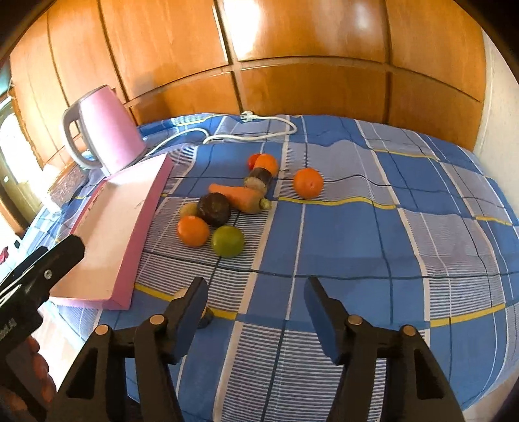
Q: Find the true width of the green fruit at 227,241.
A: Around 3.3 cm
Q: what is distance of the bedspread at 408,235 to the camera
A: Around 17.8 cm
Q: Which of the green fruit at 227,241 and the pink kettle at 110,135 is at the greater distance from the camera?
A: The pink kettle
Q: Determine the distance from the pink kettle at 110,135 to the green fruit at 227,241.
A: Around 41.5 cm
